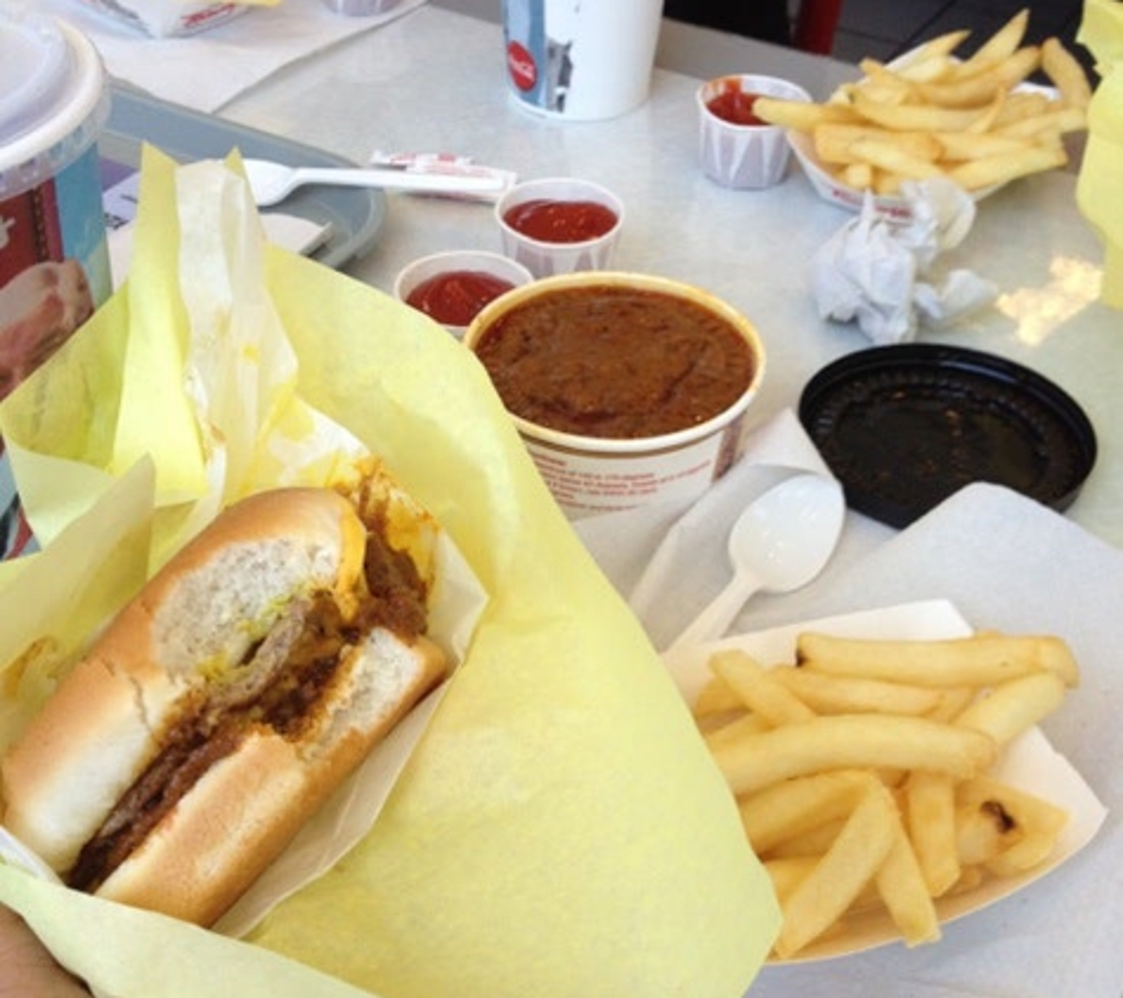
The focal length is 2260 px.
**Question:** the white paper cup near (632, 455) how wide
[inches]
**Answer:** 4.1 inches.

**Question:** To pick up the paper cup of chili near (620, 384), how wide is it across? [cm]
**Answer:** 11.3 centimeters.

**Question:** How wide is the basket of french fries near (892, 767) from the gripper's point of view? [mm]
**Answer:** 123 millimeters.

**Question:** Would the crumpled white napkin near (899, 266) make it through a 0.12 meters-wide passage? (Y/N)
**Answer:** Y.

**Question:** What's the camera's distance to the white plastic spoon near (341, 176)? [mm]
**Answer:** 1066 millimeters.

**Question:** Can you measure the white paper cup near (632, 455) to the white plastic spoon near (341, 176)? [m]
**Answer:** 0.291 meters.

